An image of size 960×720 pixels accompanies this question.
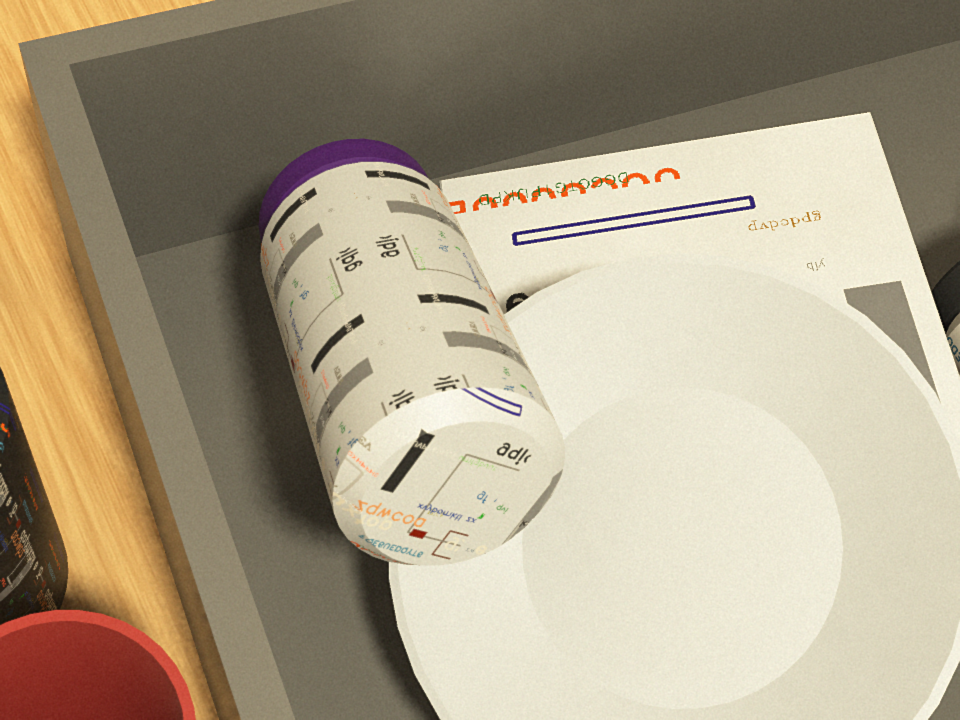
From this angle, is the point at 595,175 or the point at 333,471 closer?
the point at 333,471

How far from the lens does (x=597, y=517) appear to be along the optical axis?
17.88 inches

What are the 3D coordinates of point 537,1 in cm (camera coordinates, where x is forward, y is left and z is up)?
(52.3, -2.0, 12.8)

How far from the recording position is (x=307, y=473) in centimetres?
52.9

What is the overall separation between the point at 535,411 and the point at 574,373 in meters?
0.086

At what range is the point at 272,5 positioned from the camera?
47.9 centimetres

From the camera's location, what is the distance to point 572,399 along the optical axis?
0.461 m

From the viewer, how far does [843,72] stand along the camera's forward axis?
2.133ft

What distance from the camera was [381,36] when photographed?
19.92 inches

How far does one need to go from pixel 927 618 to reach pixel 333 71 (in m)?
0.267

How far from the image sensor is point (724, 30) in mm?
586

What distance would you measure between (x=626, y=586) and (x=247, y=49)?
21.3 centimetres

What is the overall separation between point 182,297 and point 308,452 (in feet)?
0.264

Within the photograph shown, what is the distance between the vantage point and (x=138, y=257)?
56.3 cm

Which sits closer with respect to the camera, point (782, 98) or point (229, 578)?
point (229, 578)

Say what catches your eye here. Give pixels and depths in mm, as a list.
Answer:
- plate [709, 515]: 445 mm

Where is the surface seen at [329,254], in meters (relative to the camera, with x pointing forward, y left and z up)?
(0.415, 0.043, 0.030)

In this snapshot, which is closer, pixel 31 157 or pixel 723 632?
pixel 723 632
